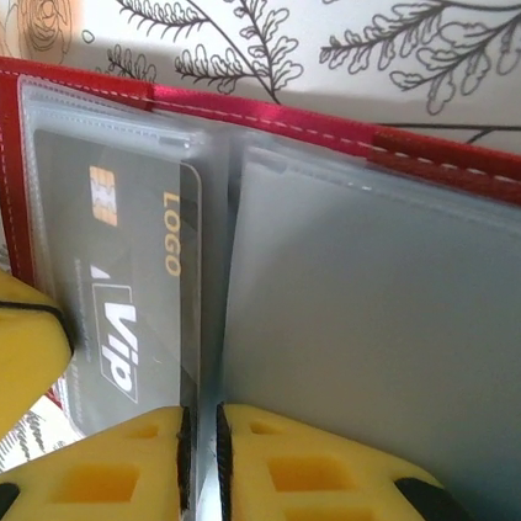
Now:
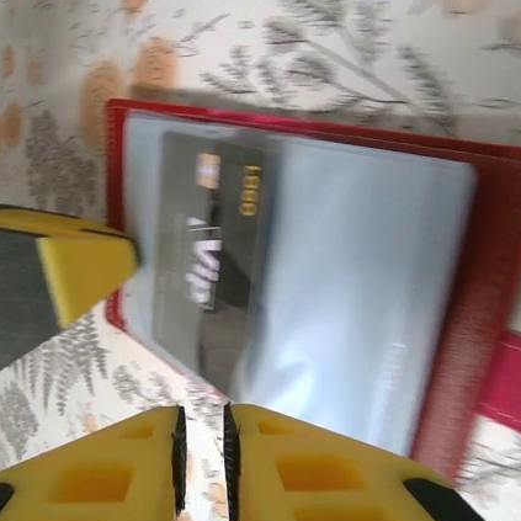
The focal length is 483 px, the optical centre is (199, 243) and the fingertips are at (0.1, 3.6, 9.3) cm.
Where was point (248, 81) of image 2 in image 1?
[188, 2]
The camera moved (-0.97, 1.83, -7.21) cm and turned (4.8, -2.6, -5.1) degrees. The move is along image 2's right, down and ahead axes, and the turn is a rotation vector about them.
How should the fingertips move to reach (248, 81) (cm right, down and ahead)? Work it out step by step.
Match in image 1: (188, 2)
Lens distortion: small
Corrected for the turn = (188, 2) rotated by (-4.8, 2.6, 5.1) degrees = (229, 51)
Disparity in y = 51 - 81 = -30 px
Pixels from centre = 51 - 243 = -192 px
Depth = (focal length * move down - pixels from centre * move ahead) / disparity = (483 * 1.83 - (-192) * (-7.21)) / (-30) = (883.89 - 1384.32) / (-30) = -500.43 / (-30) = 16.7 cm
Right of the camera = (x - centre x) * depth / focal length = (248 - 199) * 16.7 / 483 = 1.7 cm
Down from the camera = (y - centre y) * depth / focal length = (81 - 243) * 16.7 / 483 = -5.6 cm
From the fingertips = (right, down, depth) - fingertips = (1.7, -5.6, 16.7) - (0.1, 3.6, 9.3) = (1.6, -9.2, 7.4) cm
Between the fingers? no
